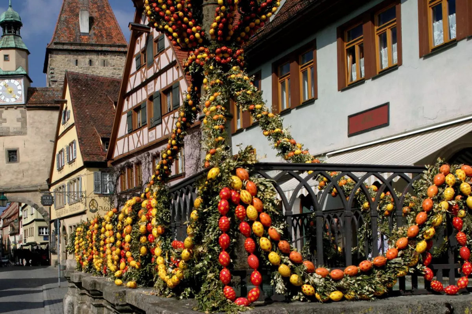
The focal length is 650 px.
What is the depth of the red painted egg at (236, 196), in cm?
358.2
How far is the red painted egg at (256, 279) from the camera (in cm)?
351.4
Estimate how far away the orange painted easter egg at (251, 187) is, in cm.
360.9
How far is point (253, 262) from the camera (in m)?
3.518
